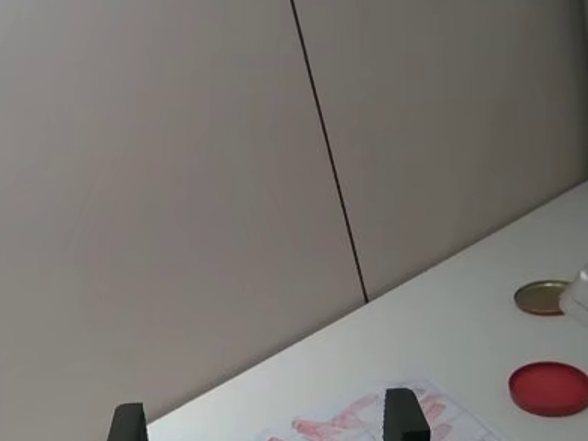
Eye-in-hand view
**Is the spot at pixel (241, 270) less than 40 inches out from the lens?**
Yes.

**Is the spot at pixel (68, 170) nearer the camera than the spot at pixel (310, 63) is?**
Yes.

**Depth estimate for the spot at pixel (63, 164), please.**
20.6 inches.

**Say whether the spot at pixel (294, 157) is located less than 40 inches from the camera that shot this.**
Yes.

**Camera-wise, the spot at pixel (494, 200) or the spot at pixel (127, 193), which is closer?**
The spot at pixel (127, 193).

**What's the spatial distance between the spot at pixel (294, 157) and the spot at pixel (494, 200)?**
13.3 inches.

